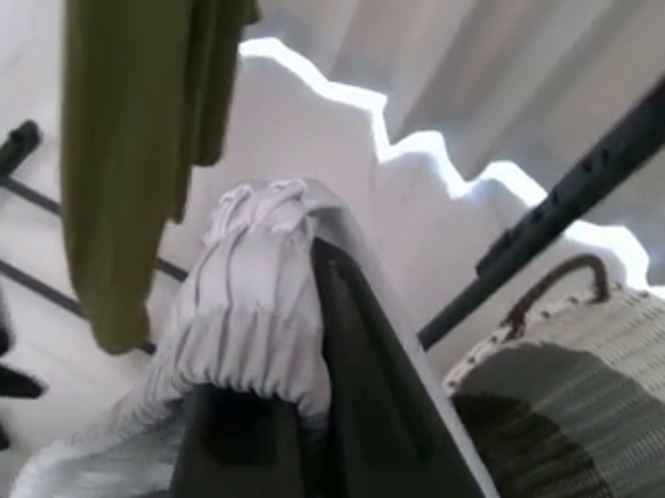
What is the distance between the camera and pixel (x=404, y=155)? Close to 56.0 inches.
Between pixel (x=581, y=433) and pixel (x=338, y=7), how much farther out is the latter? Something like 12.9 inches.
Which object lies further away from the lens, pixel (x=486, y=375) or pixel (x=550, y=31)? Probably pixel (x=550, y=31).
is pixel (x=421, y=36) behind pixel (x=128, y=212) depth-wise
Write 1 for yes and 0 for no. 1
